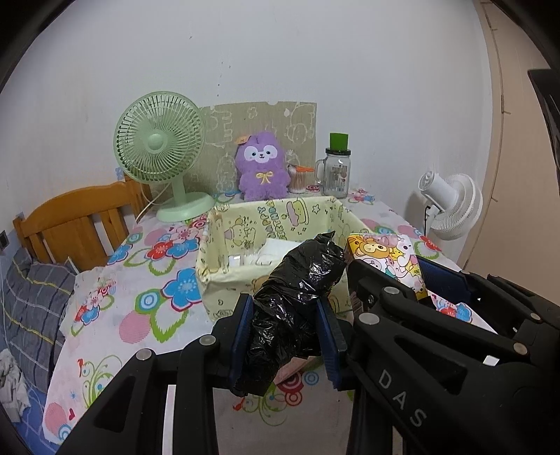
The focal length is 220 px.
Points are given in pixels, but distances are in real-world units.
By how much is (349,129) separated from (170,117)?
0.553 metres

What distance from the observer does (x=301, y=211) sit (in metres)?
0.330

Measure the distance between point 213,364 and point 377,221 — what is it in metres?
0.485

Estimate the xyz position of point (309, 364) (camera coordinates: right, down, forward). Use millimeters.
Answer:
(29, 127, 202)

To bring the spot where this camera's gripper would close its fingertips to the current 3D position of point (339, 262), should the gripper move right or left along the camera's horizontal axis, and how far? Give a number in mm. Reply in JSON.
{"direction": "right", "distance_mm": 34}

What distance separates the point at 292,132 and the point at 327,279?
24.18 inches

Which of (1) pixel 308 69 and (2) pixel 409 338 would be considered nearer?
(2) pixel 409 338

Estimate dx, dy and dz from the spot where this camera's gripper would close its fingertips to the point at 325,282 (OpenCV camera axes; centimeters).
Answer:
(2.5, -1.3, -1.2)

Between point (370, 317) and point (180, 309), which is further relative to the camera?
point (180, 309)

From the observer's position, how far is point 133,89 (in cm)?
41.2

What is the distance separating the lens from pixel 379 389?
0.164 feet

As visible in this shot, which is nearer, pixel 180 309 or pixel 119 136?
pixel 180 309

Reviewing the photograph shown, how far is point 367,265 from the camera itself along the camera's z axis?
11.5 cm

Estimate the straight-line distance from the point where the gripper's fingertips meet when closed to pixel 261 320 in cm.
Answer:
2.6

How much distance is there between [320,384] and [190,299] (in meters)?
0.206

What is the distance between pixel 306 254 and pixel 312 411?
15.3cm

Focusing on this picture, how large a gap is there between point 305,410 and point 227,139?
2.188ft

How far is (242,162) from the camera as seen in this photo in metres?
0.549

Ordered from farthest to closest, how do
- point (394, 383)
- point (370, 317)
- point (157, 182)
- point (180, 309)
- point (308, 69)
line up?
point (308, 69) → point (157, 182) → point (180, 309) → point (370, 317) → point (394, 383)

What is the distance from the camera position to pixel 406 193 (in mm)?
796

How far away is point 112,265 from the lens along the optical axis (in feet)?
1.132

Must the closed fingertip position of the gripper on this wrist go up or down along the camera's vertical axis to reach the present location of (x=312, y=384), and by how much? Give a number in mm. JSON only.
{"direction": "down", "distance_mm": 105}

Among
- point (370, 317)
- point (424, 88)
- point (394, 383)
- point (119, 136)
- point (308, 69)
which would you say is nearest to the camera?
point (394, 383)

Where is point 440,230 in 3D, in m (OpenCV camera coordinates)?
(0.602, -0.053, 0.658)

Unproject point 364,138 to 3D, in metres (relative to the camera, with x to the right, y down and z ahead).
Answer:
(0.287, -0.373, 0.651)

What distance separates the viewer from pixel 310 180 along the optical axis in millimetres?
649

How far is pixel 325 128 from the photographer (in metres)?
0.618
